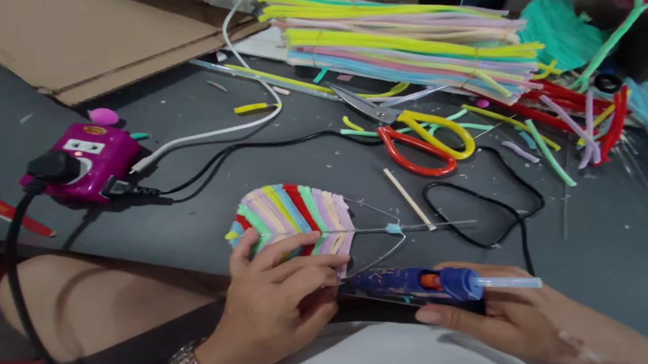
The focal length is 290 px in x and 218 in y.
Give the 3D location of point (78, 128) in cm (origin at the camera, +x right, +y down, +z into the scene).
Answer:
(-23.9, -6.4, 32.7)

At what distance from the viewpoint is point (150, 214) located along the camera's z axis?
1.009ft

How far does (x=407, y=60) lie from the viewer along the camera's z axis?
38.8 cm

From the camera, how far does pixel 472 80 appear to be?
0.38m

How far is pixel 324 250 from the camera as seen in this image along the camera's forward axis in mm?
274

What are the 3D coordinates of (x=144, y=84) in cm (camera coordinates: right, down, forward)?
(-21.6, -15.0, 41.5)

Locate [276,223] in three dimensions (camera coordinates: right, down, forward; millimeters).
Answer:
(-47, 56, 293)

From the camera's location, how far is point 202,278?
319 mm

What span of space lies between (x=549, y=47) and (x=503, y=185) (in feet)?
0.90

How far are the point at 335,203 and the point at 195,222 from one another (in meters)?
0.14

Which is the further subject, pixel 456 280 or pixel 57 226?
pixel 57 226

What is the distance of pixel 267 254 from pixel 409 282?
127mm

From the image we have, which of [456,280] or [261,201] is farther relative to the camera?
[261,201]

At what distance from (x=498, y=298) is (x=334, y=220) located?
0.555ft

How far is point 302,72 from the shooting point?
437 mm

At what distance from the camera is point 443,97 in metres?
0.41

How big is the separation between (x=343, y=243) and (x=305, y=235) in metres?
0.04

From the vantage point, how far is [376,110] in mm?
386

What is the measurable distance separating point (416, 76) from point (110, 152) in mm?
363

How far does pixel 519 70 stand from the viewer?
373 mm
